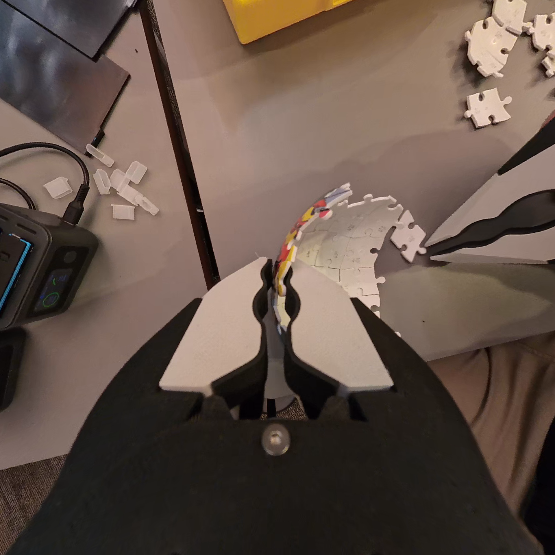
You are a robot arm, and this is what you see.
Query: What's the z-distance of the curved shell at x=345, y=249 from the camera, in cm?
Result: 18.7 cm.
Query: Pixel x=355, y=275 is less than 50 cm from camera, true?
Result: yes
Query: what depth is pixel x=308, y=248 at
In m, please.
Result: 0.172 m from the camera.
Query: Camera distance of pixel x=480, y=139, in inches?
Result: Maybe 7.7 in.
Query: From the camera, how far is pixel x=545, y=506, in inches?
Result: Somewhere near 8.5 in.
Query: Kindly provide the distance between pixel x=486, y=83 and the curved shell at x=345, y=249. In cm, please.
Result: ~18.2 cm
